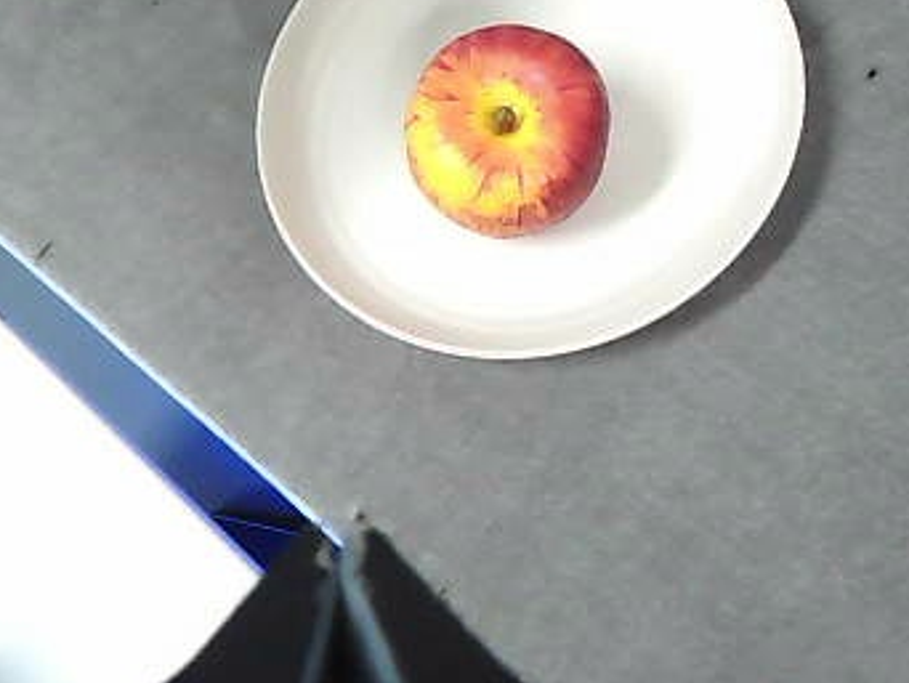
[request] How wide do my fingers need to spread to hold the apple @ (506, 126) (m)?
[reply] 0.067 metres
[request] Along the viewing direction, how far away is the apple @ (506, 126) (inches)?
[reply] 15.8 inches
